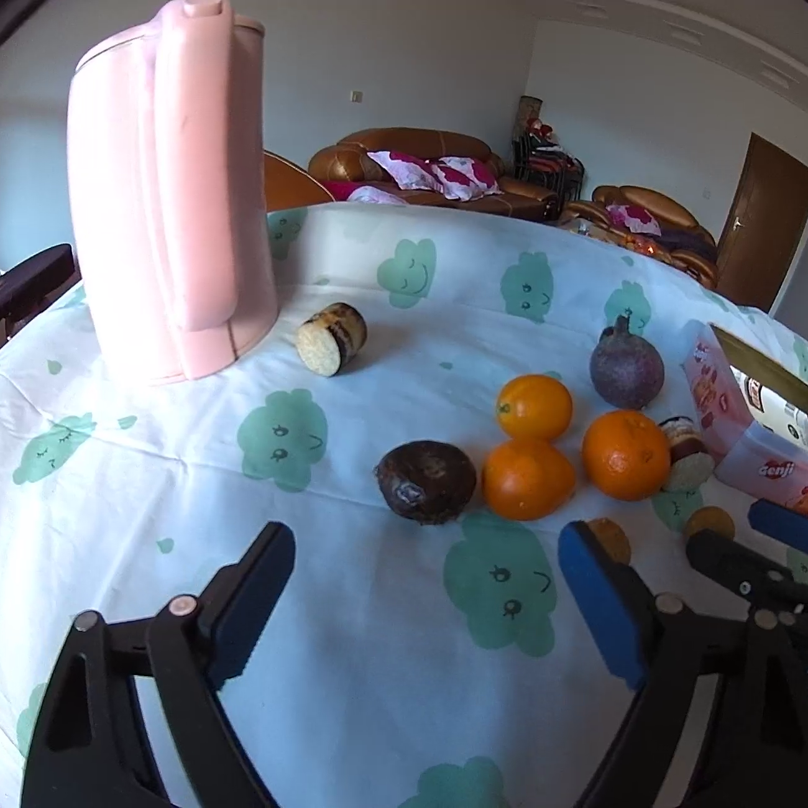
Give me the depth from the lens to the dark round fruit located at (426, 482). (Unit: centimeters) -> Depth: 13.7 centimeters.
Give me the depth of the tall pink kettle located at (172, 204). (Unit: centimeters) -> Depth: 9.7 centimeters.
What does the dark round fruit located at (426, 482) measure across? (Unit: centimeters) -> About 3.7 centimeters across.
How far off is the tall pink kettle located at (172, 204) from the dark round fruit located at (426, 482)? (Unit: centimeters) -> Just about 14.1 centimeters.
